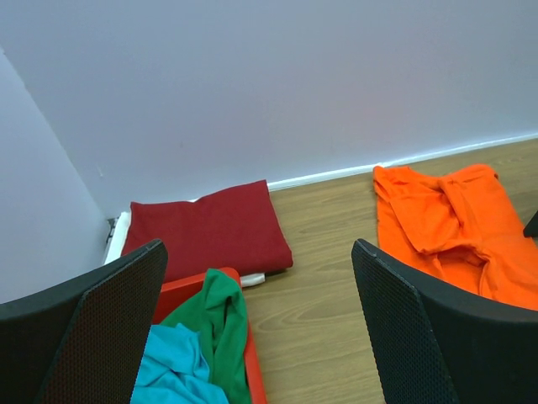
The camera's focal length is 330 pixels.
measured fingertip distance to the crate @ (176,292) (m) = 0.316
